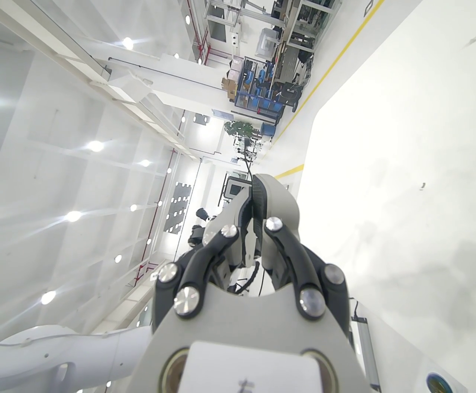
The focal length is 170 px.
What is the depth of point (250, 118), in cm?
521.5
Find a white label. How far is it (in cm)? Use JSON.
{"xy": [214, 367], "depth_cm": 4.4}
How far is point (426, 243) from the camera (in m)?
0.219
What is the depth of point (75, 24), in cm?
331.9
